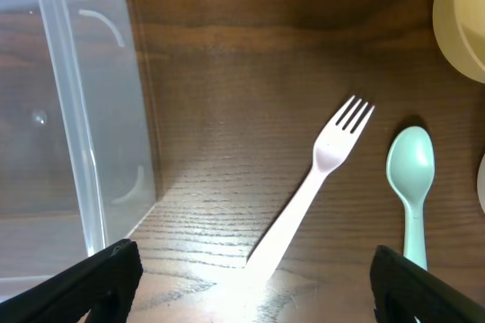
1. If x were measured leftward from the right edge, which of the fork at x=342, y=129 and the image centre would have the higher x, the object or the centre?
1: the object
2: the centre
2
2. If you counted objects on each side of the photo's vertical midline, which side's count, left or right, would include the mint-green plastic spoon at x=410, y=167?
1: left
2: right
2
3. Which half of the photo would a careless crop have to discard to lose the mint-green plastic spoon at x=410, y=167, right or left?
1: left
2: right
2
